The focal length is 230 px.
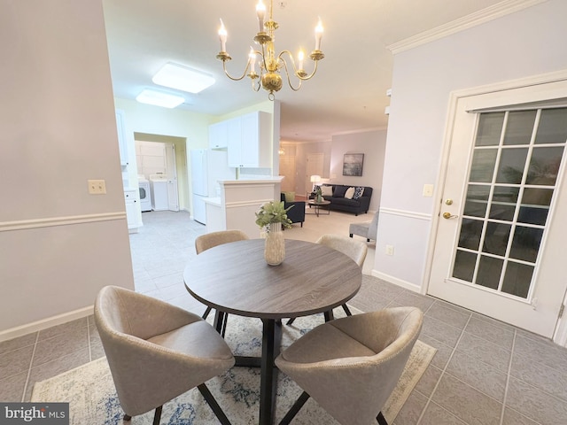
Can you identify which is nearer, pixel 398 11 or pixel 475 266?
pixel 398 11

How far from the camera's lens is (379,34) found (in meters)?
2.17

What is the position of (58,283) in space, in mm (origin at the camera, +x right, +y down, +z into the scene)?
(-1826, 580, 1887)

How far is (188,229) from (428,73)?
467 centimetres

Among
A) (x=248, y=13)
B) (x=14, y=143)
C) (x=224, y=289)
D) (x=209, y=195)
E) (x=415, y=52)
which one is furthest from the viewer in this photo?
(x=209, y=195)

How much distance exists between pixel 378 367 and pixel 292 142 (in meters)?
10.3

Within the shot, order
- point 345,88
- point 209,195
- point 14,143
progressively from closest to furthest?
point 14,143
point 345,88
point 209,195

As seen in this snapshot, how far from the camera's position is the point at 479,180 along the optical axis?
208 centimetres

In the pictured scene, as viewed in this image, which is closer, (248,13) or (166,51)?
(248,13)

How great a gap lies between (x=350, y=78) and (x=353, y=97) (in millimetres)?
933

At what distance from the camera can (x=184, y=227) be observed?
506 cm

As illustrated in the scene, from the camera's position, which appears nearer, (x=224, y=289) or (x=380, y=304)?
(x=224, y=289)

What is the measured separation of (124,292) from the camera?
3.81 ft

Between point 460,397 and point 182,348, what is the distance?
1.60 m

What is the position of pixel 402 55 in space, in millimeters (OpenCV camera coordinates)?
(1215, -1603, 2365)

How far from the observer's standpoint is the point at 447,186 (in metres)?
2.22

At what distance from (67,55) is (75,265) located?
1627mm

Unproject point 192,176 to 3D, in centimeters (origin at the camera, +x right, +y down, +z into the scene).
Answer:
(-223, -88, 570)

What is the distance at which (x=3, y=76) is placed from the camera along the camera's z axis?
1.54 metres

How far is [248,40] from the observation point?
7.63 ft

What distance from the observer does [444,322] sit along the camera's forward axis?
2.04 meters

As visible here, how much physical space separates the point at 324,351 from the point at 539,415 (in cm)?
128

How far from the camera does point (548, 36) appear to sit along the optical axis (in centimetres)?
166
